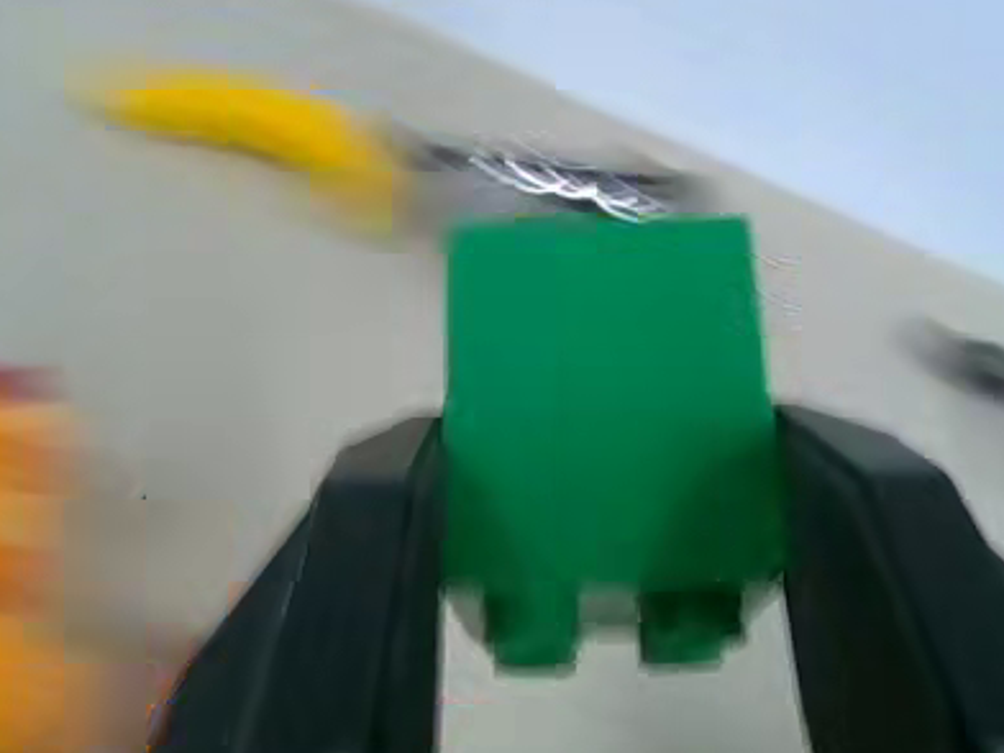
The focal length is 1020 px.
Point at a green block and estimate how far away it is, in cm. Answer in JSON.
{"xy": [610, 439], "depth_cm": 9.5}
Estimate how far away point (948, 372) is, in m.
0.48
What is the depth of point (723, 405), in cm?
9.6
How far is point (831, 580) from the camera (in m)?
0.08
